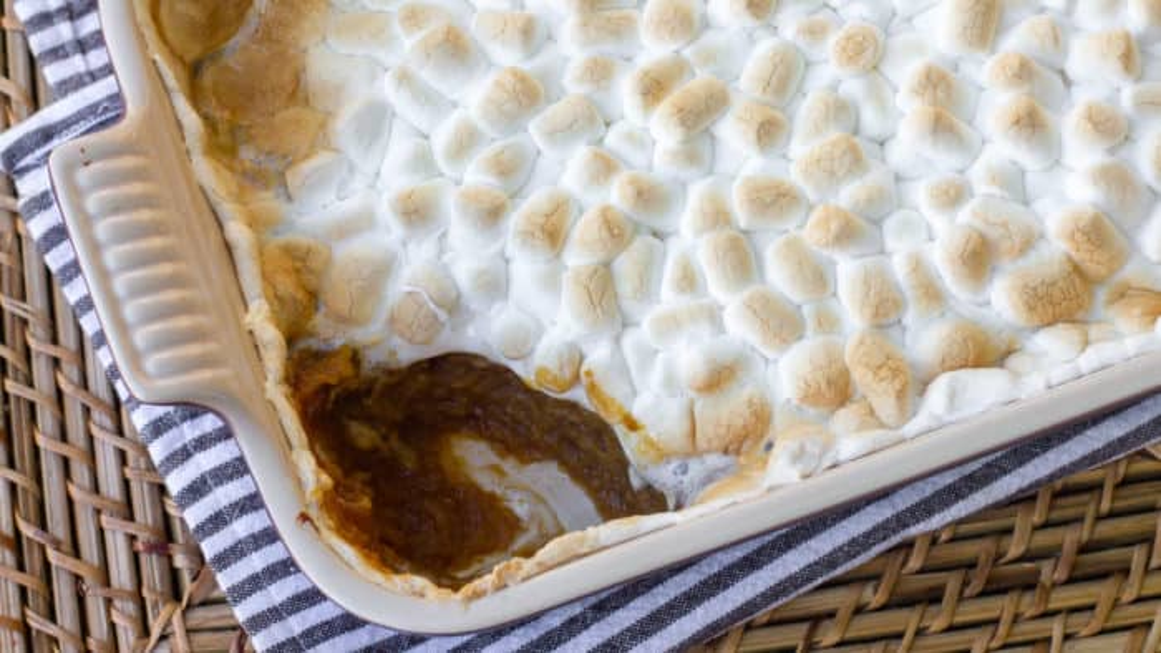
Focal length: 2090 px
Estimate how far from the lens the surface at x=942, y=285 is.
~385 millimetres.
i need the depth for the toasted marshmallow at x=1042, y=292
~382 millimetres.
Compute the depth of the surface at x=1156, y=43 in camera coordinates.
~397 millimetres.
